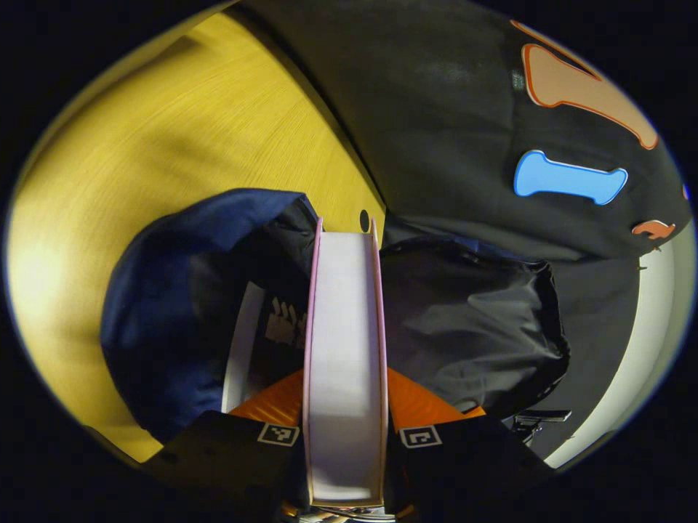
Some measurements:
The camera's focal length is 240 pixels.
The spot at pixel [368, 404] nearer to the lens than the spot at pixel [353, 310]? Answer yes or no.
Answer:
yes
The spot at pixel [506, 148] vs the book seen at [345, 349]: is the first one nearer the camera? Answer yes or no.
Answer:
no
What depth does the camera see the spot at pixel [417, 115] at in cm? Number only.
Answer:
28.2
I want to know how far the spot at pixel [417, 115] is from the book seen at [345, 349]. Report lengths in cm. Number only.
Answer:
37.0
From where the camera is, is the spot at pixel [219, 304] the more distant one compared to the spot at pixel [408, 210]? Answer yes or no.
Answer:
no
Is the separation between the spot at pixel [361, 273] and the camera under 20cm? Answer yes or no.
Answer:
yes
